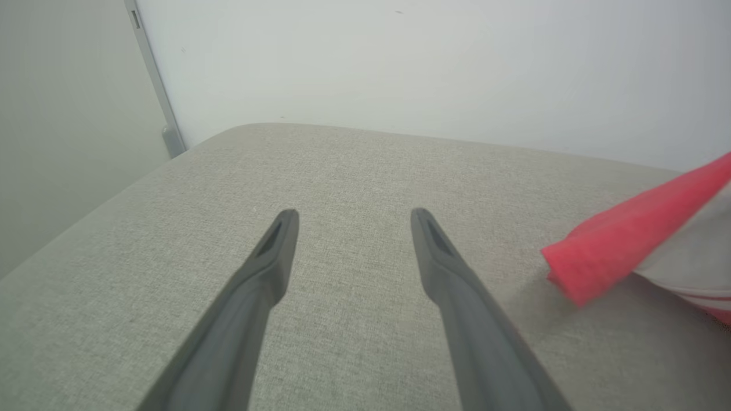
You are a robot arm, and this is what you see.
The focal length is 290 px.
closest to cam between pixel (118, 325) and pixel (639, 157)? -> Pixel (118, 325).
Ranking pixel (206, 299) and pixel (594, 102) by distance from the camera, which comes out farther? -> Pixel (594, 102).
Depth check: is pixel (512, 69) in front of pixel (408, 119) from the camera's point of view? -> Yep.
